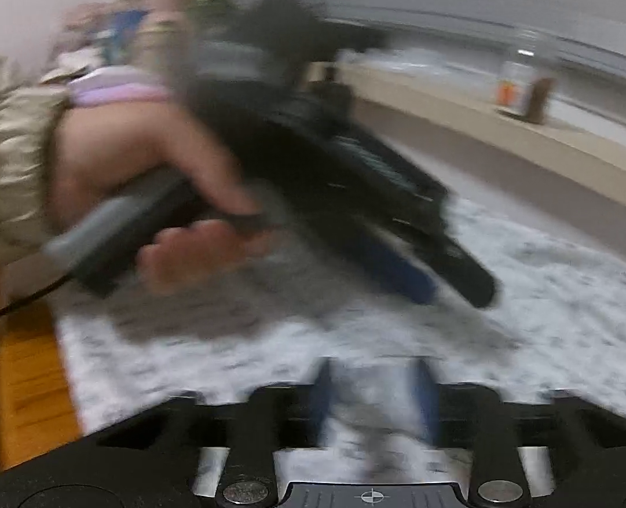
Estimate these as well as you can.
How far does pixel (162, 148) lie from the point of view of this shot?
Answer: 0.190 metres
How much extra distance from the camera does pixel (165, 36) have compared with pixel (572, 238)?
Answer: 0.335 metres
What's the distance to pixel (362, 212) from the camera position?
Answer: 0.188 metres
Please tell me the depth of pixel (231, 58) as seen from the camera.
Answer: 0.182 metres
